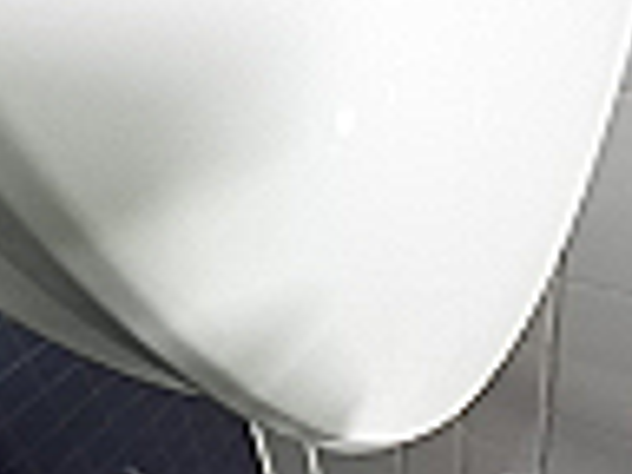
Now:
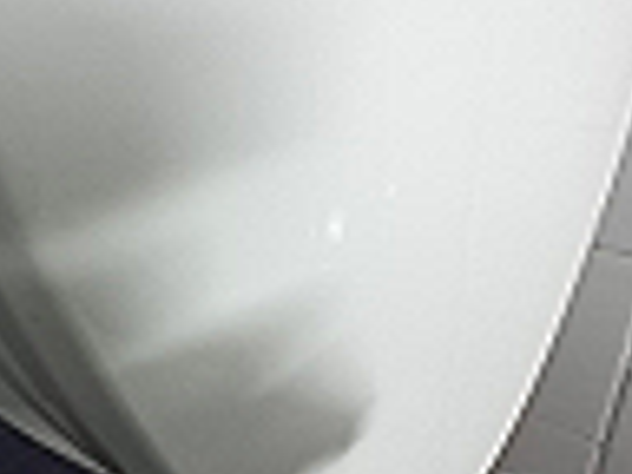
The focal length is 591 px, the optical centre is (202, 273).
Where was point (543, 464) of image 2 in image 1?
[616, 335]
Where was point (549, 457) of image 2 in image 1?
[622, 327]
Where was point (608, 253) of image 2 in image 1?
out of view
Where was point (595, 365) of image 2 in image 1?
out of view
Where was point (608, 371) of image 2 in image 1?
out of view
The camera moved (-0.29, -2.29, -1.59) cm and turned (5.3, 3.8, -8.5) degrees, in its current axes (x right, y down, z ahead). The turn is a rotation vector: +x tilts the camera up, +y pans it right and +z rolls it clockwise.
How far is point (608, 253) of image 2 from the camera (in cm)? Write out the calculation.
Same point in image 1: out of view, so can't triangulate
Depth: about 41.6 cm
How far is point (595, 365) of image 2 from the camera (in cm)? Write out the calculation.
Same point in image 1: out of view, so can't triangulate
Depth: about 44.5 cm
